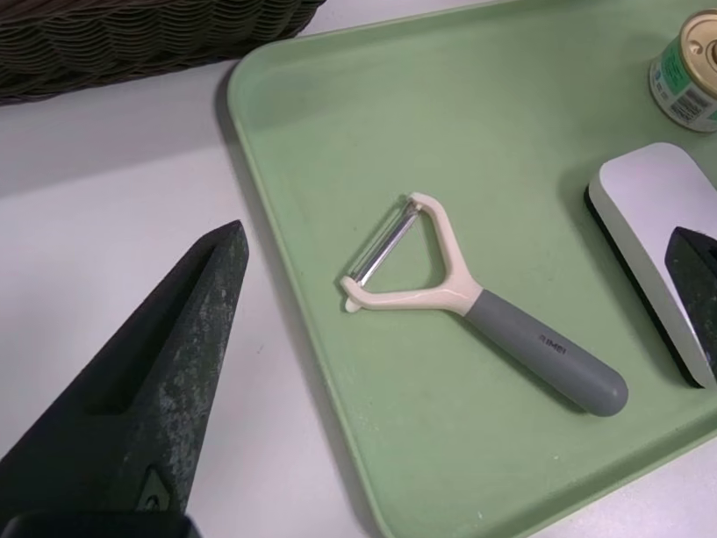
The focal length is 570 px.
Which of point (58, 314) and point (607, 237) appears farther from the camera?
point (607, 237)

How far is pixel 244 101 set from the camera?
29.8 cm

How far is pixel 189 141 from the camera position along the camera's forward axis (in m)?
0.29

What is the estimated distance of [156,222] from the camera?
278 mm

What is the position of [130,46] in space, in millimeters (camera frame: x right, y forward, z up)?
(-102, 262, 100)

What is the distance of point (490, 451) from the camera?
25.7cm

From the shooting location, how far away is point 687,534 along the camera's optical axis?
0.838 feet

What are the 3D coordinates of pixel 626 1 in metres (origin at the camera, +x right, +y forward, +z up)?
(0.178, 0.357, 0.179)

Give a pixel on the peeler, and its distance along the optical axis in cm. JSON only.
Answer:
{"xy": [465, 299], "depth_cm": 26.5}

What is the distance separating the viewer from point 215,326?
4.16 inches

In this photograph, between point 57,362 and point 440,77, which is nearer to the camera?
point 57,362

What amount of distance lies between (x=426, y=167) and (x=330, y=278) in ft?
0.27

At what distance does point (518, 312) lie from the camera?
263mm

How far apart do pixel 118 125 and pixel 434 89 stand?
6.60 inches

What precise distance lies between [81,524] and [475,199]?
0.26 meters

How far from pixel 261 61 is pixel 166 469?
0.26 metres

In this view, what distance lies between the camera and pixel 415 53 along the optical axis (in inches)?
12.72

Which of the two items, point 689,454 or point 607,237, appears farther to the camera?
point 607,237
